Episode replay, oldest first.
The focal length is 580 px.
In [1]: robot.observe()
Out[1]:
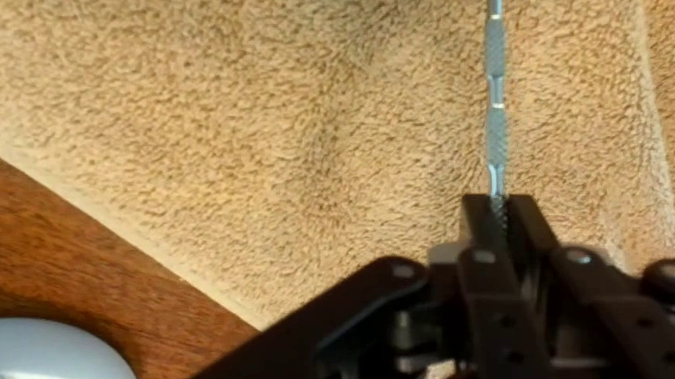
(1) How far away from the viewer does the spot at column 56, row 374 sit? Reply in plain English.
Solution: Looking through the camera, the spot at column 56, row 374 is about 22.4 cm away.
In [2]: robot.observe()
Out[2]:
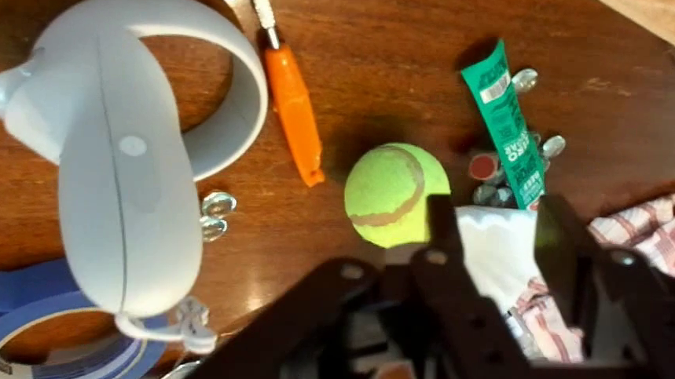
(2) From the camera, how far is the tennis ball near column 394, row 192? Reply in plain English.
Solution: The scene depth at the tennis ball near column 394, row 192 is 31.4 cm.
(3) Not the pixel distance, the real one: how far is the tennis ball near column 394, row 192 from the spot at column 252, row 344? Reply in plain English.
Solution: The tennis ball near column 394, row 192 and the spot at column 252, row 344 are 22.0 cm apart.
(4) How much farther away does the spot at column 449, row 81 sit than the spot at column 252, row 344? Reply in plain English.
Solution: The difference in camera distance, the spot at column 449, row 81 minus the spot at column 252, row 344, is 24.1 cm.
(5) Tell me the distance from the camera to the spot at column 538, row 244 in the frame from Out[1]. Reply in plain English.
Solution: The z-distance from the camera to the spot at column 538, row 244 in the frame from Out[1] is 13.4 cm.
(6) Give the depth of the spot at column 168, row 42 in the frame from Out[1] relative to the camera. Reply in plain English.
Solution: The image puts the spot at column 168, row 42 in the frame from Out[1] at a depth of 18.8 cm.
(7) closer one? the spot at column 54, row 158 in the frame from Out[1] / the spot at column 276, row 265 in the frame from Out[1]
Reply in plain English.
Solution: When the spot at column 54, row 158 in the frame from Out[1] and the spot at column 276, row 265 in the frame from Out[1] are compared by distance to the camera, the closer is the spot at column 54, row 158 in the frame from Out[1].
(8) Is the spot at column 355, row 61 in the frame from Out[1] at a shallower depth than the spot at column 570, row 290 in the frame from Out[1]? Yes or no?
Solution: no
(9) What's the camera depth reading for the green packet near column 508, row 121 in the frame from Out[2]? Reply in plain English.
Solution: The z-distance from the camera to the green packet near column 508, row 121 in the frame from Out[2] is 35.7 cm.
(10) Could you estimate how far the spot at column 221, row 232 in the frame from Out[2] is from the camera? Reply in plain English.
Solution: Seen from the camera, the spot at column 221, row 232 in the frame from Out[2] lies at a depth of 35.8 cm.
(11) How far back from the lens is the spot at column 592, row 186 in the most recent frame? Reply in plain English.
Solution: The scene depth at the spot at column 592, row 186 in the most recent frame is 50.1 cm.
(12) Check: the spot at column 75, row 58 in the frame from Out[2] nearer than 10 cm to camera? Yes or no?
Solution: no
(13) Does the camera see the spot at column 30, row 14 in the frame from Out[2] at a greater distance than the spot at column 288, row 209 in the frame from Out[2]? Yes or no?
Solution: no
